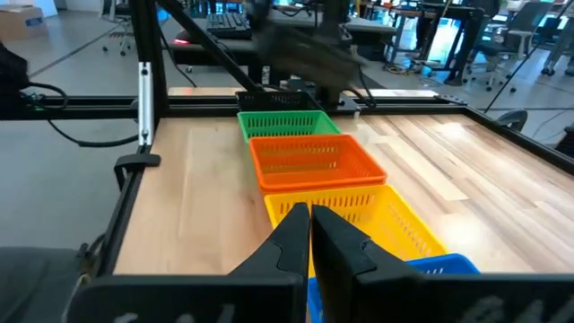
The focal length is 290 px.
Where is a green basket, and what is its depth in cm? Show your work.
Location: (273, 124)
Opposite edges: (242, 127), (334, 124)
Size in the image = √((334 - 242)² + (127 - 124)²) = 92 px
Physical size ≈ 15.1 cm
Distance = focal length × physical size / size in the image = 290 × 15.1 / 92 = 47.6 cm
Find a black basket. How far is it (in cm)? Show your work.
Location: (254, 101)
Opposite edges: (238, 101), (315, 101)
Size in the image = 315 - 238 = 77 px
Physical size ≈ 15.2 cm
Distance = focal length × physical size / size in the image = 290 × 15.2 / 77 = 57.2 cm
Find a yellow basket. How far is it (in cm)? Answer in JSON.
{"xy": [371, 206], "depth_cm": 34.6}
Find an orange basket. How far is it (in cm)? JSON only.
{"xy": [301, 162], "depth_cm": 42.8}
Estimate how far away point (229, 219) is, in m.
0.352
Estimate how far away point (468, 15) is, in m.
3.542
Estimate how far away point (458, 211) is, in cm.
40.3
